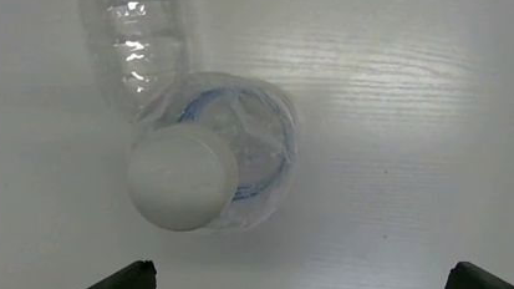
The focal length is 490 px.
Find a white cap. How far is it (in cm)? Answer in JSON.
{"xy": [182, 168], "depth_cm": 14.3}
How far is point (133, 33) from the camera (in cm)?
34.6
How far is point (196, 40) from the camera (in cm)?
34.7
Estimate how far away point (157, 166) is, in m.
0.14
